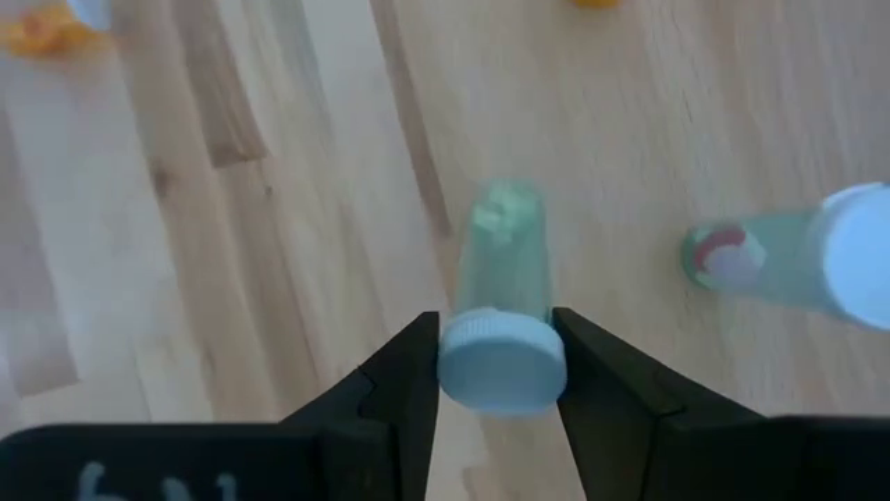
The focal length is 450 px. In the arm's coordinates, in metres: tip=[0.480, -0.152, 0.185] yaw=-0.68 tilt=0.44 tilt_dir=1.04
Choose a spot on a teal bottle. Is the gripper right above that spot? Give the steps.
Teal bottle: at (497, 265)
Where the gripper would land: (493, 329)
Error right in the image ≈ 0.002 m
Error up in the image ≈ 0.015 m
Image right, in the arm's axes = (cos(yaw), sin(yaw)) = (cos(-0.68), sin(-0.68)) = (0.778, -0.629)
Image up, in the arm's axes = (-sin(yaw), cos(yaw)) = (0.629, 0.778)
Move = error right · image right + error up · image up = 0.002 · (0.778, -0.629) + 0.015 · (0.629, 0.778) = (0.011, 0.010) m
New position = tip + move = (0.480, -0.152) + (0.011, 0.010) = (0.491, -0.142) m
Length of the move = √(0.011² + 0.010²) = 0.015 m
Lined up (within 0.02 m)? 0.015 < 0.02, so yes
